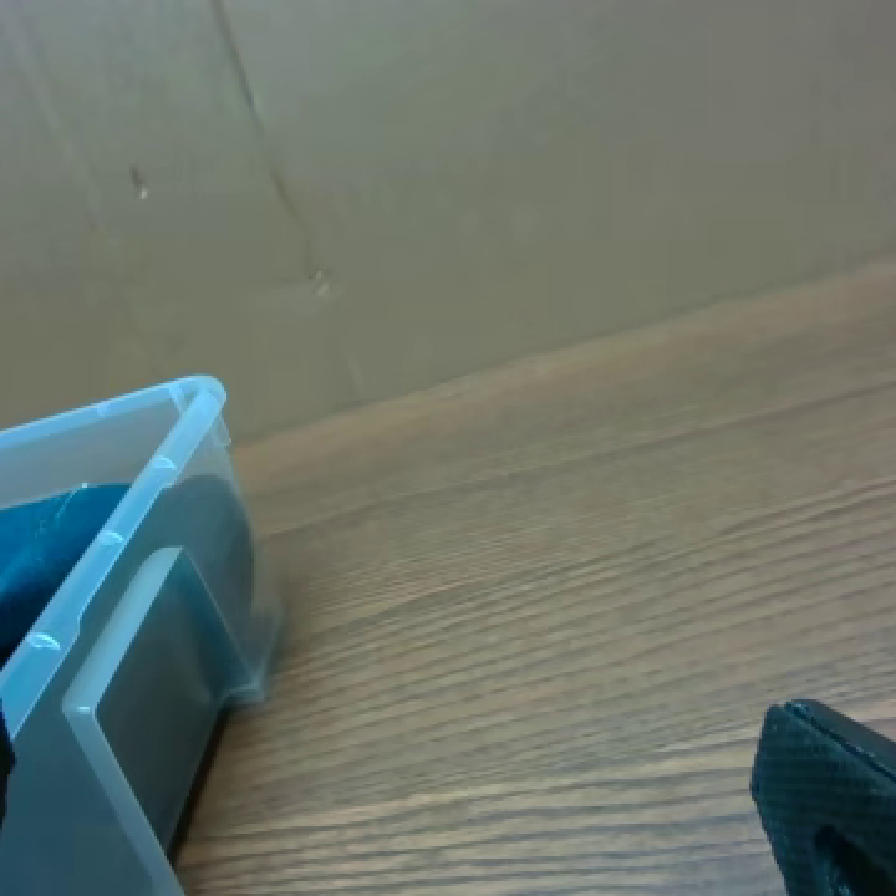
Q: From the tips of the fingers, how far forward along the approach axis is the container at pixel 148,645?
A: The remaining forward travel before the fingers are even with the container at pixel 148,645 is 0.172 metres.
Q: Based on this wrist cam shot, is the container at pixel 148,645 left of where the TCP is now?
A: yes
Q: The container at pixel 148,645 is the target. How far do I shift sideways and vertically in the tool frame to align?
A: To center the container at pixel 148,645 on the tool axis, the gripper moves 0.089 metres to the left and 0.123 metres down.
